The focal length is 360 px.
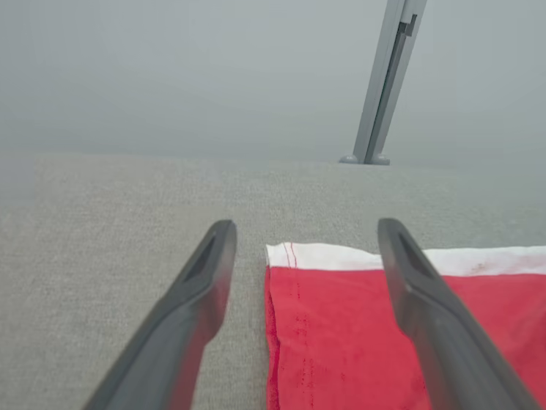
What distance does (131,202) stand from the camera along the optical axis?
0.961 ft

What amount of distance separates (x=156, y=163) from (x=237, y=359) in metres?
0.230

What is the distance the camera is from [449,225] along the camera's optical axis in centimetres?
30.0

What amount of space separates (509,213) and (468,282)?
6.47 inches

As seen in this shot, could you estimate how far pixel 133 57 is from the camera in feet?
1.903

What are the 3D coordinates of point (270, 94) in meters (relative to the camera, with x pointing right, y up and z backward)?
(-0.004, 0.193, -0.629)

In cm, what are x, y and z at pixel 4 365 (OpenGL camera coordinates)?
(-12.4, -7.4, -17.5)

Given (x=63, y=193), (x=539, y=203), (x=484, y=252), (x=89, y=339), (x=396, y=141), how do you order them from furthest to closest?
1. (x=396, y=141)
2. (x=539, y=203)
3. (x=63, y=193)
4. (x=484, y=252)
5. (x=89, y=339)

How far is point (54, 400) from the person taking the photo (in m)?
0.164

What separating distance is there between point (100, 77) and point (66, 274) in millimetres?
465

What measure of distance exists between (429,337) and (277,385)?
0.107 m

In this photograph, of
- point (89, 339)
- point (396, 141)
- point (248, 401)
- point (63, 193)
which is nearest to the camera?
point (248, 401)

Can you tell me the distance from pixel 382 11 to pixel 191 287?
0.625 m

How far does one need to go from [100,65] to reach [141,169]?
33.2 cm

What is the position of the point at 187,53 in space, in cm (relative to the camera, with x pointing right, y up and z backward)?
(-13.2, 23.9, -58.3)

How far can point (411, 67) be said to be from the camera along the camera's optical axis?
0.631 m

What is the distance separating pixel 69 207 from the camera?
0.926 ft

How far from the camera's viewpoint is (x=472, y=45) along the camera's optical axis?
0.610m

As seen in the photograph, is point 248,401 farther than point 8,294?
No

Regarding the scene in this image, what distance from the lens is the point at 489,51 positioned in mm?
616

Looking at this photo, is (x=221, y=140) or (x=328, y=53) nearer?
(x=328, y=53)

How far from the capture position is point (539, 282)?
0.212 meters

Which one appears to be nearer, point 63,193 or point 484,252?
point 484,252
